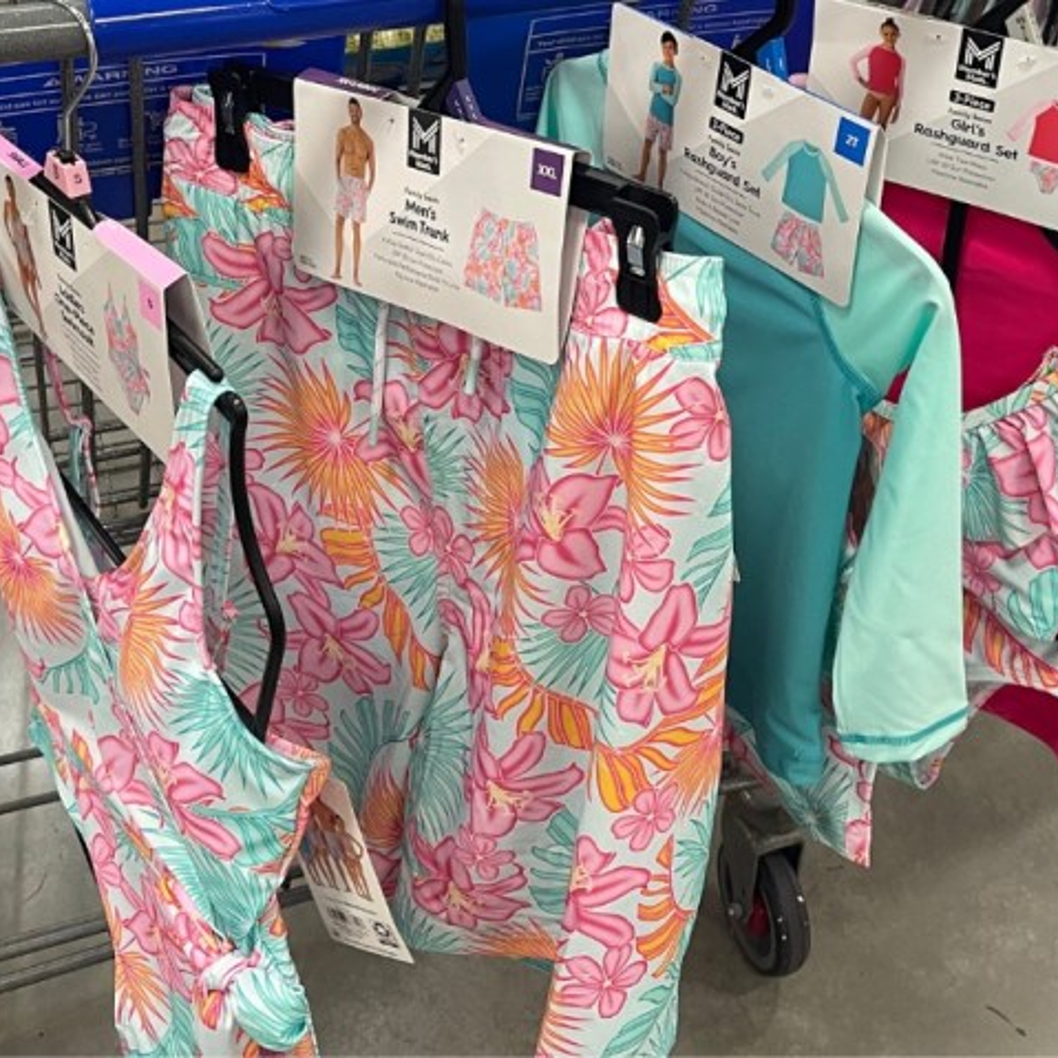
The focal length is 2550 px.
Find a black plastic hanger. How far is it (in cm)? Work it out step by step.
Position in the image: (237, 487)
Opposite edges: (47, 177), (263, 738)
Size in pixels = sqrt((263 - 47)^2 + (738 - 177)^2) = 601 px
Actual size ≈ 31.8 cm
Depth = focal length * actual size / size in pixels = 2550 * 31.8 / 601 = 134.9 cm
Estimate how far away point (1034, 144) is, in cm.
160.0
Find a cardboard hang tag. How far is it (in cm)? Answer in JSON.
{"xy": [87, 292], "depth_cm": 138.6}
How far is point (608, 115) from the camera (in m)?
1.58
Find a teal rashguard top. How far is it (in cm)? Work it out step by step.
Position in the image: (811, 487)
Opposite edges: (599, 56), (897, 758)
Size in pixels = sqrt((897 - 599)^2 + (758 - 56)^2) = 763 px
Actual size ≈ 47.5 cm
Depth = focal length * actual size / size in pixels = 2550 * 47.5 / 763 = 158.7 cm
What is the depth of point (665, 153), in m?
1.57
